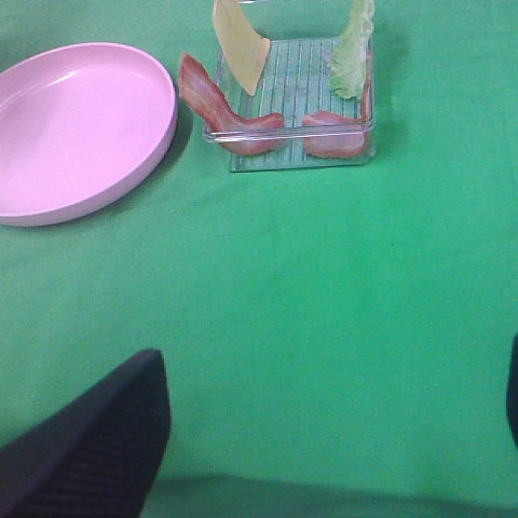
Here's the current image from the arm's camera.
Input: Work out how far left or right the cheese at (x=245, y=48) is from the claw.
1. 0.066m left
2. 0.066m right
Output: 1
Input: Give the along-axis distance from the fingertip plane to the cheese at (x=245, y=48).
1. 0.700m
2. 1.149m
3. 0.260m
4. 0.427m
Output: 4
